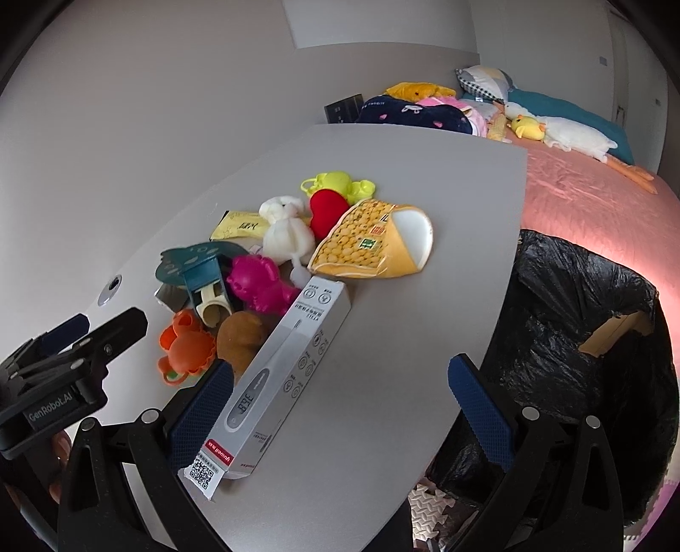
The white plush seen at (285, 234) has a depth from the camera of 21.0 centimeters.
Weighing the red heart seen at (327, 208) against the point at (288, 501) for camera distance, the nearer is the point at (288, 501).
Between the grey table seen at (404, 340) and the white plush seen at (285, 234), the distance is 12.6 centimeters.
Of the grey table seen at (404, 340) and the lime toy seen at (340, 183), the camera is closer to the grey table.
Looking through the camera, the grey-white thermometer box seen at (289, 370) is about 14.3 centimeters away.
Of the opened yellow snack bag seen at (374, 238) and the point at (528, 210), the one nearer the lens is the opened yellow snack bag seen at (374, 238).
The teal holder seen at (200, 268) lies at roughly 18.8 centimeters from the camera.
